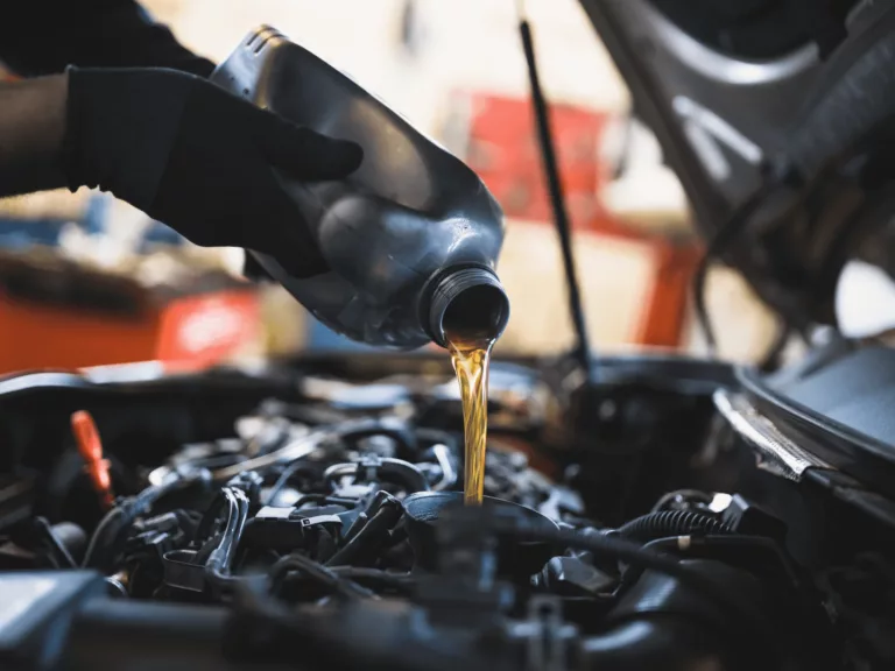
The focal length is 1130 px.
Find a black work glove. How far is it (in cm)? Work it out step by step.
Position in the image: (199, 159)
Opposite edges: (69, 105), (325, 263)
Size in the image = sqrt((325 - 69)^2 + (263 - 105)^2) = 301 px
Real size ≈ 17.7 cm
Distance from the camera = focal length * real size / size in the image = 1130 * 17.7 / 301 = 66.4 cm
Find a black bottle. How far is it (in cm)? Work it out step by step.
Position in the image: (380, 209)
Opposite edges: (256, 32), (462, 330)
Size in the image = sqrt((462 - 256)^2 + (330 - 32)^2) = 362 px
Real size ≈ 22.4 cm
Distance from the camera = focal length * real size / size in the image = 1130 * 22.4 / 362 = 69.9 cm
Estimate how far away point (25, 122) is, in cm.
62.4
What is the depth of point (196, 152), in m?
0.661
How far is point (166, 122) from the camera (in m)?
0.651
